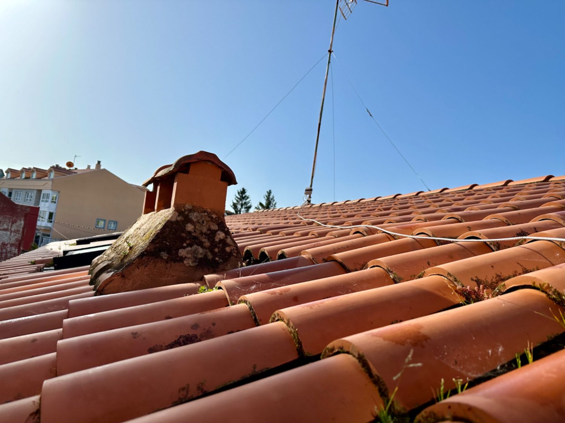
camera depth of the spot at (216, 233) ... 194 cm
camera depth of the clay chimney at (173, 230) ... 184 cm
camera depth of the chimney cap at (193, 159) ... 193 cm
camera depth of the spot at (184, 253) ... 182 cm
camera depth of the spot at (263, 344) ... 100 cm
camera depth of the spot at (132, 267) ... 171 cm
